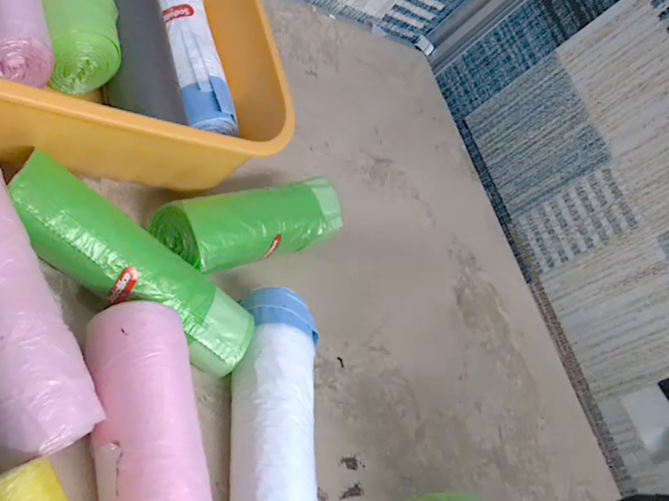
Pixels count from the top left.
how far is point column 209, row 414 from point column 467, row 15 in real life
I need it in centimetres. Number only.
61.3

If I'm looking through this camera, how far away is point column 656, row 45 (centimetres)? Number only.
75.0

Next, the distance between point column 656, row 45 and point column 210, row 104. I need it in centimetres. Number only.
49.7

At what distance from the camera does point column 480, row 119 appear (centimetres)? Number only.
85.2

What distance separates point column 78, row 373 from the camera (centimetres)? Number only.
26.3

Which is the more faraway one, point column 467, row 15 or point column 285, row 380?
point column 467, row 15

How far is point column 209, row 414 from where the picture was taken (centimetres)? Number only.
35.9

